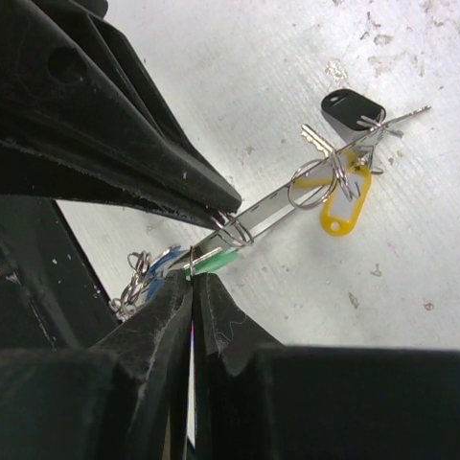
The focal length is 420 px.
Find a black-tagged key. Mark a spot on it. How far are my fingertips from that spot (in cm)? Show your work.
Where the fingertips would meet: pixel (191, 280), depth ≈ 14.9 cm
Black-tagged key: pixel (346, 103), depth ≈ 26.5 cm
Ahead = object depth - fingertip depth = 26.5 - 14.9 = 11.6 cm
Right of the fingertips ≈ 9.7 cm
Down from the fingertips ≈ -9.8 cm
Total distance = √(ahead² + right² + down²) = √(11.6² + 9.7² + (-9.8)²) = 18.0 cm
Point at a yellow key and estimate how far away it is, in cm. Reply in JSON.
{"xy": [346, 206], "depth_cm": 27.0}
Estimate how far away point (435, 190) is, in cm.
25.5
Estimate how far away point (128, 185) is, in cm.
12.2
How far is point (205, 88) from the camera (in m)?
0.295
